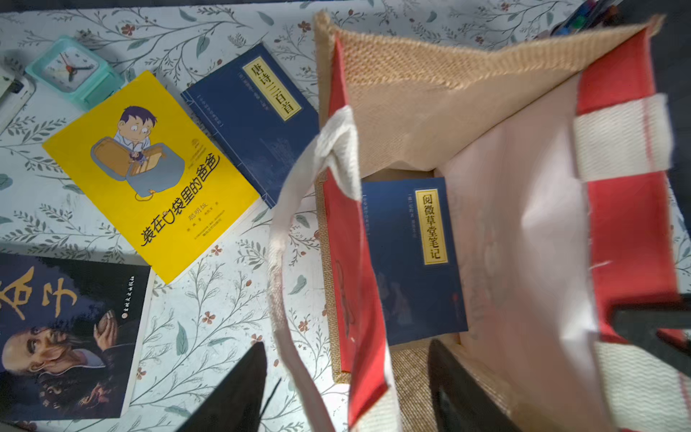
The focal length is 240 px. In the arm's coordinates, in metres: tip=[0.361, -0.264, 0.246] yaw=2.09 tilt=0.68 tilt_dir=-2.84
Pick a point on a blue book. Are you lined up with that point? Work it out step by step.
Blue book: pixel (260, 119)
Going straight down, the gripper lands at: (314, 292)
Error right in the picture ≈ -0.078 m
Error up in the picture ≈ 0.215 m
Picture right, in the arm's axes = (cos(yaw), sin(yaw)) = (cos(2.09), sin(2.09)) = (-0.496, 0.868)
Picture up, in the arm's axes = (-sin(yaw), cos(yaw)) = (-0.868, -0.496)
Move = error right × picture right + error up × picture up = -0.078 × (-0.496, 0.868) + 0.215 × (-0.868, -0.496) = (-0.148, -0.174) m
New position = tip + move = (0.361, -0.264) + (-0.148, -0.174) = (0.213, -0.438) m
Distance to move = √((-0.148)² + (-0.174)²) = 0.228 m
Lined up (within 0.02 m)? 0.228 ≥ 0.02, so no
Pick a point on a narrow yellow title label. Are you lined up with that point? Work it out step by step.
Narrow yellow title label: pixel (428, 197)
Going straight down, the gripper lands at: (314, 292)
Error right in the picture ≈ 0.137 m
Error up in the picture ≈ 0.111 m
Picture right, in the arm's axes = (cos(yaw), sin(yaw)) = (cos(2.09), sin(2.09)) = (-0.496, 0.868)
Picture up, in the arm's axes = (-sin(yaw), cos(yaw)) = (-0.868, -0.496)
Move = error right × picture right + error up × picture up = 0.137 × (-0.496, 0.868) + 0.111 × (-0.868, -0.496) = (-0.164, 0.064) m
New position = tip + move = (0.361, -0.264) + (-0.164, 0.064) = (0.197, -0.200) m
Distance to move = √((-0.164)² + 0.064²) = 0.176 m
Lined up (within 0.02 m)? 0.176 ≥ 0.02, so no
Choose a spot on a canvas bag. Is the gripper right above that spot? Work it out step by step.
Canvas bag: pixel (392, 74)
Going straight down, the gripper lands at: (314, 292)
Error right in the picture ≈ 0.028 m
Error up in the picture ≈ 0.125 m
Picture right, in the arm's axes = (cos(yaw), sin(yaw)) = (cos(2.09), sin(2.09)) = (-0.496, 0.868)
Picture up, in the arm's axes = (-sin(yaw), cos(yaw)) = (-0.868, -0.496)
Move = error right × picture right + error up × picture up = 0.028 × (-0.496, 0.868) + 0.125 × (-0.868, -0.496) = (-0.122, -0.038) m
New position = tip + move = (0.361, -0.264) + (-0.122, -0.038) = (0.239, -0.302) m
Distance to move = √((-0.122)² + (-0.038)²) = 0.128 m
Lined up (within 0.02 m)? 0.128 ≥ 0.02, so no
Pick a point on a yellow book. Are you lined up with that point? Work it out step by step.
Yellow book: pixel (171, 192)
Going straight down, the gripper lands at: (314, 292)
Error right in the picture ≈ -0.176 m
Error up in the picture ≈ 0.114 m
Picture right, in the arm's axes = (cos(yaw), sin(yaw)) = (cos(2.09), sin(2.09)) = (-0.496, 0.868)
Picture up, in the arm's axes = (-sin(yaw), cos(yaw)) = (-0.868, -0.496)
Move = error right × picture right + error up × picture up = -0.176 × (-0.496, 0.868) + 0.114 × (-0.868, -0.496) = (-0.012, -0.209) m
New position = tip + move = (0.361, -0.264) + (-0.012, -0.209) = (0.349, -0.473) m
Distance to move = √((-0.012)² + (-0.209)²) = 0.209 m
Lined up (within 0.02 m)? 0.209 ≥ 0.02, so no
